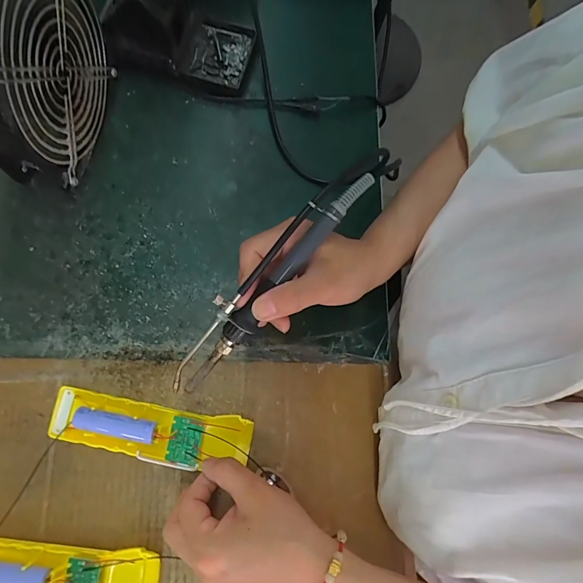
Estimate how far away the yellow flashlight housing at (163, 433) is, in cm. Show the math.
Edges: (51, 415), (249, 449)
Physical size across the view ≈ 15.8 cm
Apparent size = √((249 − 51)² + (449 − 415)²) = 201 px
Focal length ≈ 380 px
Distance from the camera = focal length × physical size ÷ apparent size = 380 × 15.8 ÷ 201 = 29.9 cm
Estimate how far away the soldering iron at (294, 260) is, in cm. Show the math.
Edges: (396, 159), (174, 389)
Physical size across the view ≈ 22.3 cm
Apparent size = √((396 − 174)² + (389 − 159)²) = 320 px
Distance from the camera = focal length × physical size ÷ apparent size = 380 × 22.3 ÷ 320 = 26.5 cm
